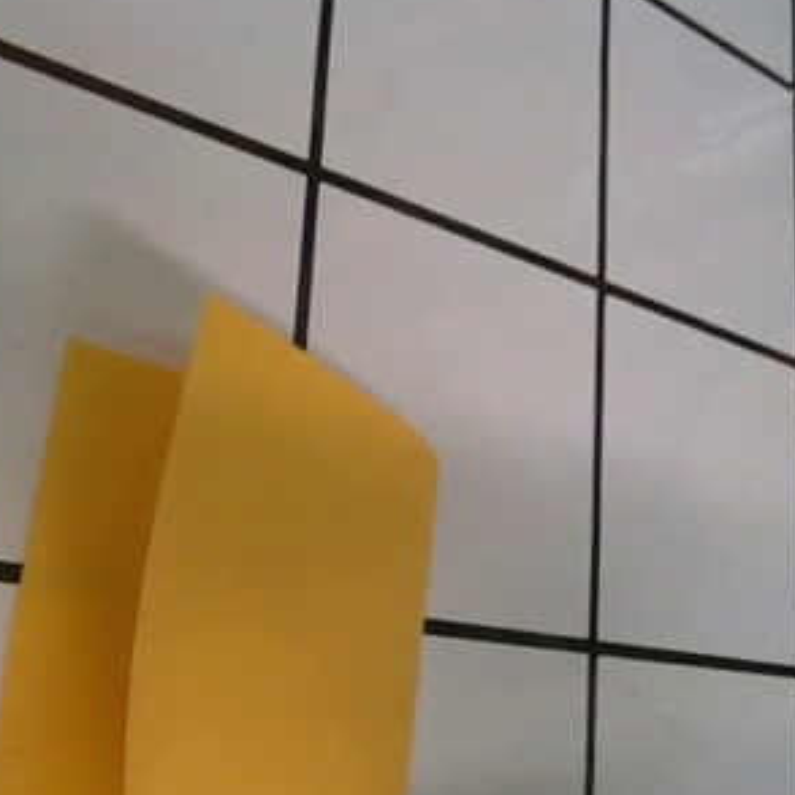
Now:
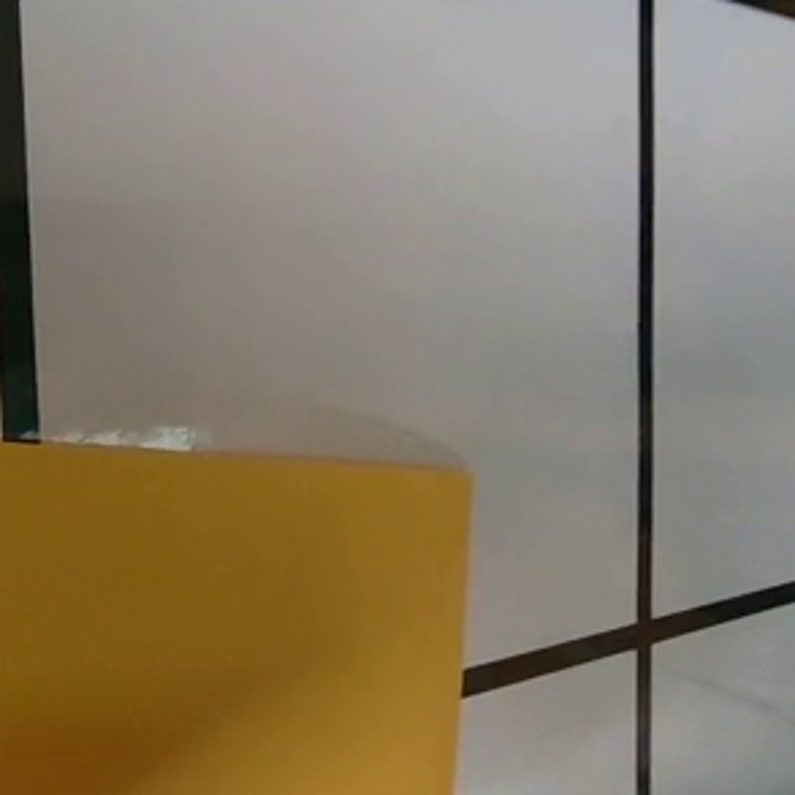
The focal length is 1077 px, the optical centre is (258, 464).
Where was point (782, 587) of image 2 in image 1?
[687, 654]
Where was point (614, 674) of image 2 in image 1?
[573, 666]
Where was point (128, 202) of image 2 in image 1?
[344, 349]
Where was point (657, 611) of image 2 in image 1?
[601, 638]
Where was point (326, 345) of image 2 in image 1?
[425, 435]
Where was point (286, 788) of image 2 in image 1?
[389, 648]
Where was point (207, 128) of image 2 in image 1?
[380, 325]
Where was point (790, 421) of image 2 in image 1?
[691, 552]
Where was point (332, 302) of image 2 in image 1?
[429, 415]
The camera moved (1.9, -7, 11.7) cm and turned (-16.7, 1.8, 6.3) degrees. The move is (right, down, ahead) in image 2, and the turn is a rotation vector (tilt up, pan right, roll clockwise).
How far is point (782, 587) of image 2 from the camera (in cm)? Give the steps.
In image 1: (687, 654)
Lens distortion: small
With the camera's turn undone = (687, 654) rotated by (16.7, -1.8, -6.3) degrees = (648, 292)
Shift in y = 292 - 587 = -295 px
Pixels from centre = 292 - 464 = -172 px
Depth = (focal length · move down - pixels from centre · move ahead) / shift = (1077 · (-7) - (-172) · 11.7) / (-295) = (-7539 - (-2012.4)) / (-295) = -5526.6 / (-295) = 18.7 cm
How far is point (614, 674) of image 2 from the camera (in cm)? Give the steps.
In image 1: (573, 666)
Lens distortion: small
With the camera's turn undone = (573, 666) rotated by (16.7, -1.8, -6.3) degrees = (537, 316)
Shift in y = 316 - 674 = -358 px
Pixels from centre = 316 - 464 = -148 px
Depth = (focal length · move down - pixels from centre · move ahead) / shift = (1077 · (-7) - (-148) · 11.7) / (-358) = (-7539 - (-1731.6)) / (-358) = -5807.4 / (-358) = 16.2 cm
